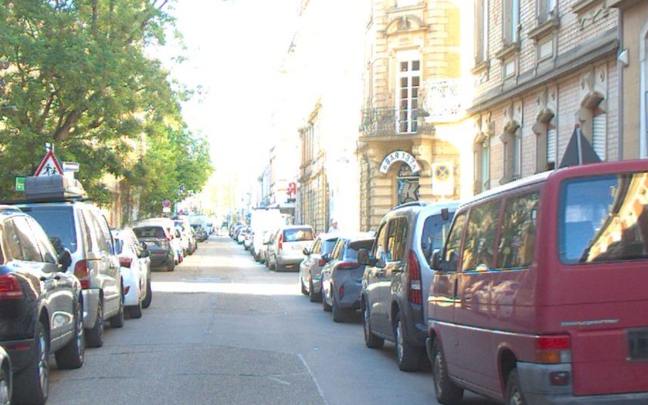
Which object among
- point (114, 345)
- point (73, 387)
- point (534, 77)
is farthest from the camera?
point (534, 77)

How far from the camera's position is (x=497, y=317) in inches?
359

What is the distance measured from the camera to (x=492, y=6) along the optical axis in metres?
27.4

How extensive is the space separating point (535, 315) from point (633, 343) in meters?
0.64

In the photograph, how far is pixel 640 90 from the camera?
682 inches

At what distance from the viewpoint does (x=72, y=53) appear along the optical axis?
38712 mm

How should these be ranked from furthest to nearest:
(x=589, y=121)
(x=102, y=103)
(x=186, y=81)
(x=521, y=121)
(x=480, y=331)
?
(x=186, y=81), (x=102, y=103), (x=521, y=121), (x=589, y=121), (x=480, y=331)

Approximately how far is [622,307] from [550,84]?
14855 millimetres

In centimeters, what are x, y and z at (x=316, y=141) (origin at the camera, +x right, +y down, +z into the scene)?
(-50, -362, 7628)

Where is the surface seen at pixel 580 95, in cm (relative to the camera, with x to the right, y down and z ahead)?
(424, -169, 2070)

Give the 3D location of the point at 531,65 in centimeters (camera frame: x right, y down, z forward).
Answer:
(396, -251, 2392)

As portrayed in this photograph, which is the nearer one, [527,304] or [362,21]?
[527,304]

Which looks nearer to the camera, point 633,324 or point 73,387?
point 633,324

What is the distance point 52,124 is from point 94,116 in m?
2.94

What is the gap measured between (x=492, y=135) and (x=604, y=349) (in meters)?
19.6

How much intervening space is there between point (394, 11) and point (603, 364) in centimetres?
3803

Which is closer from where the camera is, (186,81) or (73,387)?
(73,387)

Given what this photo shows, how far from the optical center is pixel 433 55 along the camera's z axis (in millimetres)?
44227

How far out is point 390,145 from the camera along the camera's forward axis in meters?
45.4

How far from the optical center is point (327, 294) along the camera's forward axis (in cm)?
2377

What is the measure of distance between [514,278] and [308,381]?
4.31m

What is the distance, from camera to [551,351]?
26.1 ft

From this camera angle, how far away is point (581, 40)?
67.9 feet
